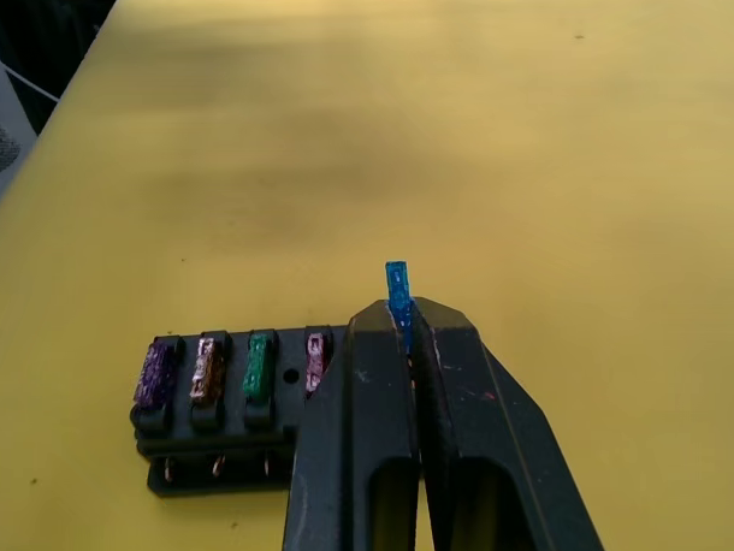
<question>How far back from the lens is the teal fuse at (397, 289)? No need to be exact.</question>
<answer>10 centimetres</answer>
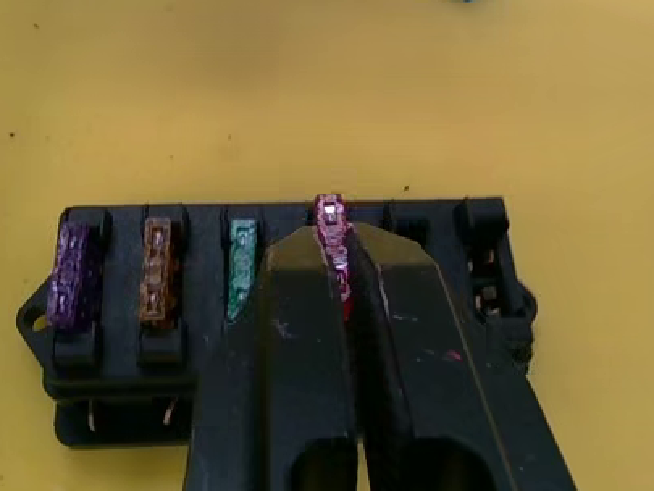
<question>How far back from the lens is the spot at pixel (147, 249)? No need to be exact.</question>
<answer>12 centimetres</answer>
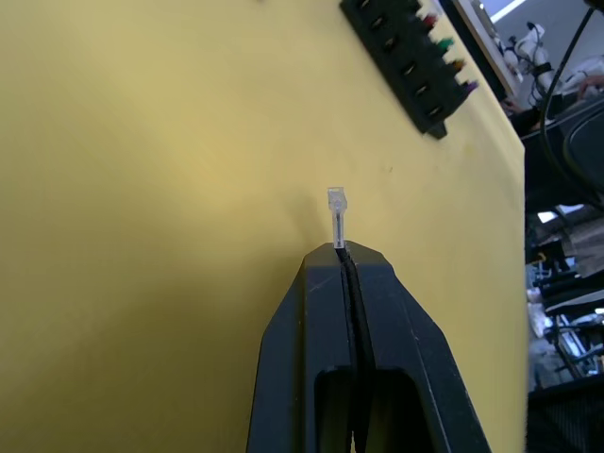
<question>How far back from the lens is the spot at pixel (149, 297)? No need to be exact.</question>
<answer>8 centimetres</answer>
